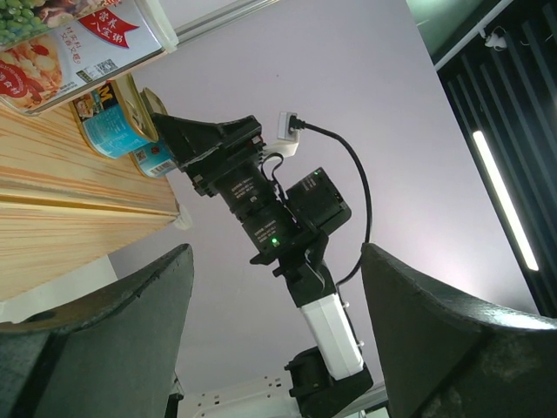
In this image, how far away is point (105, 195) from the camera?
29.1 cm

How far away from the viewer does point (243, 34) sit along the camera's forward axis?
870mm

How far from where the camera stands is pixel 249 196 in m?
0.40

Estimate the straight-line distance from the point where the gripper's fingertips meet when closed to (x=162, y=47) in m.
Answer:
0.18

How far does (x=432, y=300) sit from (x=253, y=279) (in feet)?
2.64

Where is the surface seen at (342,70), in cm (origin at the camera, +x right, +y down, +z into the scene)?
(15.7, -35.8, 86.6)

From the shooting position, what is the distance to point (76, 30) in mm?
215

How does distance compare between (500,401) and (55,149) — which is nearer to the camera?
(500,401)

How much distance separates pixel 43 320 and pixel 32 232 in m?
0.23

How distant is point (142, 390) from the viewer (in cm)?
9.2

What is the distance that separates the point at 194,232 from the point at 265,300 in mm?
252

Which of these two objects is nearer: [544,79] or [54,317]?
[54,317]

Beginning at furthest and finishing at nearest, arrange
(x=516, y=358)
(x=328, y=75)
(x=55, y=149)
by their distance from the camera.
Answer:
(x=328, y=75) > (x=55, y=149) > (x=516, y=358)

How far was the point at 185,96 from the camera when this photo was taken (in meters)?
0.87

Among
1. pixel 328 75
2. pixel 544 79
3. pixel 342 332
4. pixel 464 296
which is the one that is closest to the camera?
pixel 464 296

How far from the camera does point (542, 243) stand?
2377mm

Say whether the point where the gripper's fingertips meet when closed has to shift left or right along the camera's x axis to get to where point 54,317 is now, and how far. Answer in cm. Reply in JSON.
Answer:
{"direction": "left", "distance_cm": 4.6}

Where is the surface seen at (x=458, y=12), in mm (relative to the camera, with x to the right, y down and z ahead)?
(1024, -1139, 1936)

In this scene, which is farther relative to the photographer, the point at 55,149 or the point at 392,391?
the point at 55,149

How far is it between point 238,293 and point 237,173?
21.15 inches

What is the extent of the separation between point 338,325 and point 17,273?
0.39m

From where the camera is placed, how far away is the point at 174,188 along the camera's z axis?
868 millimetres

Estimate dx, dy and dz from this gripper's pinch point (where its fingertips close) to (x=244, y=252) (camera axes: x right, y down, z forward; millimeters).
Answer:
(-90, 90, 719)

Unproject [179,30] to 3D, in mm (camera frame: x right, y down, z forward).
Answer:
(-255, -452, 846)

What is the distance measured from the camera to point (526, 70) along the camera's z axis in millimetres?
1991

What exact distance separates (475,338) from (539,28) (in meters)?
2.46

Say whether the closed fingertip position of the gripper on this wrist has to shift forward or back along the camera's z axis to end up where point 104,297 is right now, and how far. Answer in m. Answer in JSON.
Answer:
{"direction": "back", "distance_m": 0.063}
